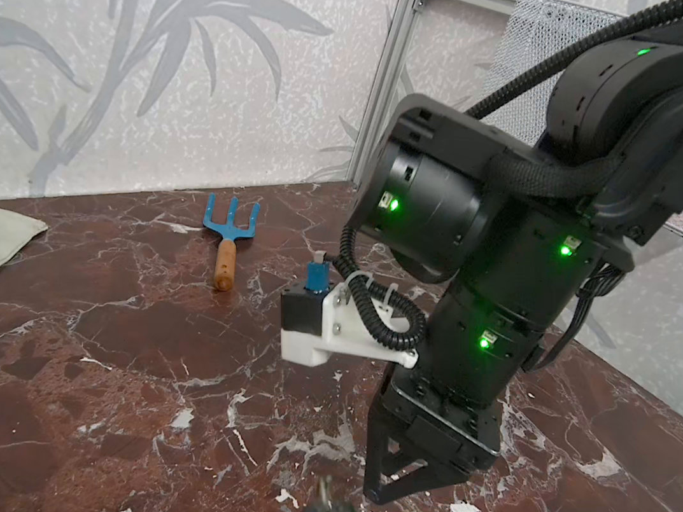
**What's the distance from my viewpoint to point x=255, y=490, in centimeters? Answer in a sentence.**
I'd say 30.8 cm.

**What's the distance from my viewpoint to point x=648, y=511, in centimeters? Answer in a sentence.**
I'd say 41.3 cm.

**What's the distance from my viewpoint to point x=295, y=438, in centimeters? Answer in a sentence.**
I'd say 35.7 cm.

